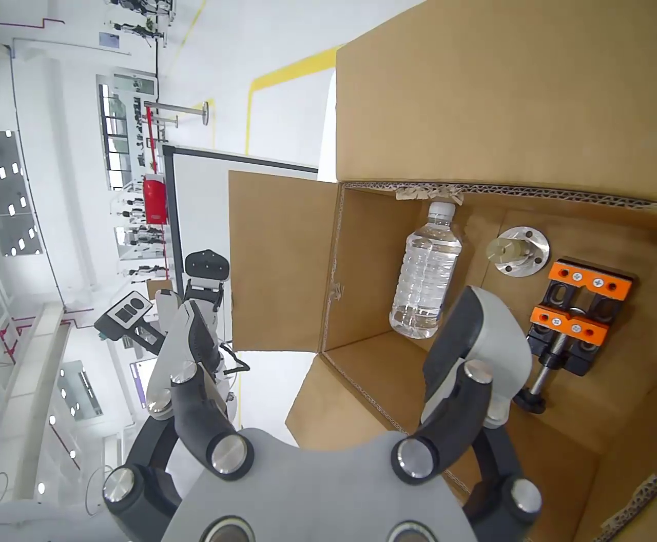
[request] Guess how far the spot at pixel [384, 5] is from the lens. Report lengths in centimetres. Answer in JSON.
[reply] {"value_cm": 104.4}
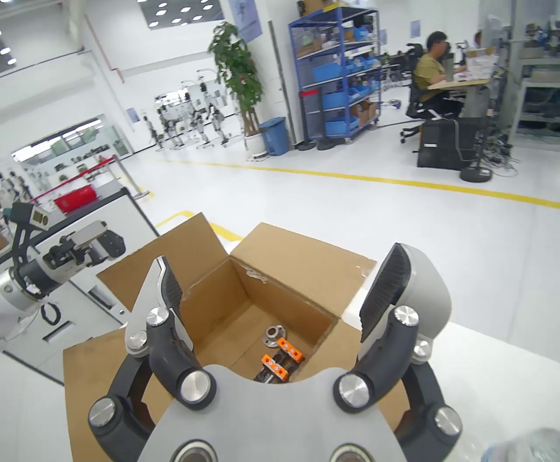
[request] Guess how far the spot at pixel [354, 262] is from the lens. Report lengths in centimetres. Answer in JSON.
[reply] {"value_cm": 36.8}
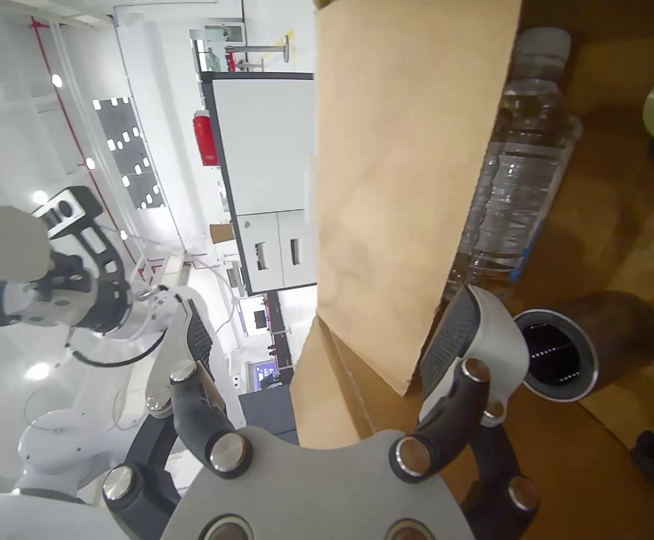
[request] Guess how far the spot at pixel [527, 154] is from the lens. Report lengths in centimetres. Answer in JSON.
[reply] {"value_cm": 14.6}
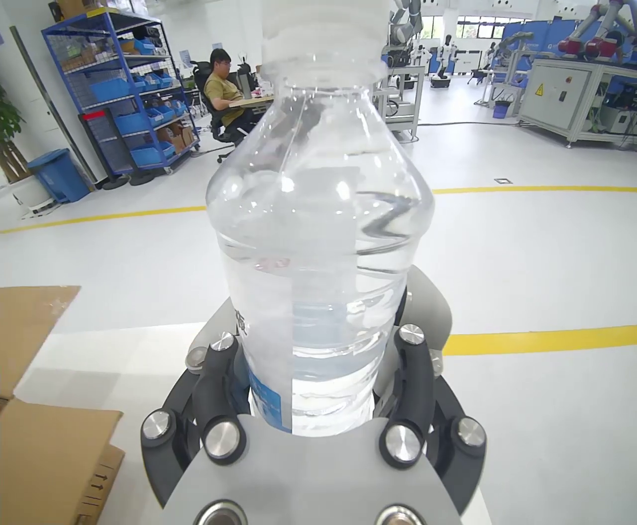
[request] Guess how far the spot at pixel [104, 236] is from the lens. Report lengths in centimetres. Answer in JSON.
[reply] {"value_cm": 200.8}
